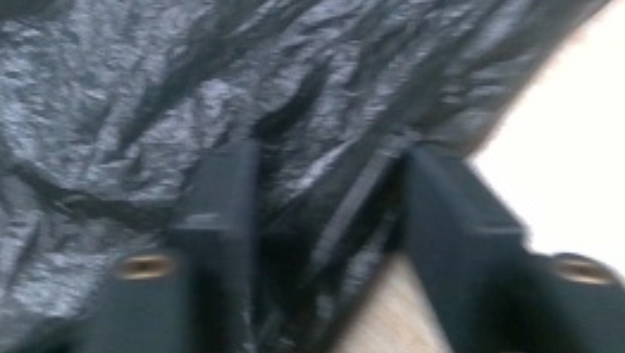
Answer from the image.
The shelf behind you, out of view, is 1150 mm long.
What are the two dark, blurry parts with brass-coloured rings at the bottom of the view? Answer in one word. Gripper
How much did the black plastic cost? Can't tell from the photo.
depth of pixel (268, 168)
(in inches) 5.0
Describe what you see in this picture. My two dark gripper fingers are in front of a crinkled, shiny black plastic sheet or bag, with a pale tan surface and a bright white area to the right.
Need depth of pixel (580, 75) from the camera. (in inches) 5.9
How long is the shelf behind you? The shelf behind me is 1150 mm long.
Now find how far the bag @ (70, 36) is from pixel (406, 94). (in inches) 4.1
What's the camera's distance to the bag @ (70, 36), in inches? 6.0
